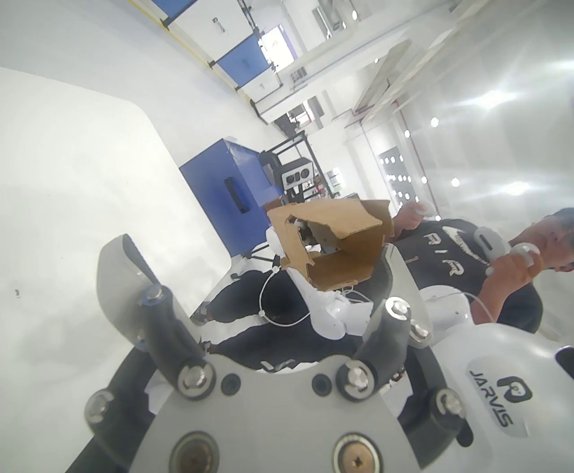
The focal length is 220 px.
Tell me the distance from the viewpoint to the table at (67, 178). [feet]
Answer: Looks like 1.2 feet.
What distance is the spot at pixel (273, 51) from the camera at, in feet?
Answer: Looks like 17.0 feet.
The table at (67, 178) to the spot at pixel (105, 408), how far, in feet?
Answer: That's roughly 1.6 feet.
please estimate depth for the spot at pixel (105, 408)
[feet]
Answer: Maybe 0.2 feet.
Estimate depth: the spot at pixel (215, 365). [feet]
Answer: Maybe 0.2 feet.
the depth at the spot at pixel (210, 78), in feet?
Answer: Approximately 12.6 feet.
From the camera's point of view, is the spot at pixel (341, 136) or the spot at pixel (94, 260) farther away?
Answer: The spot at pixel (341, 136) is deeper.
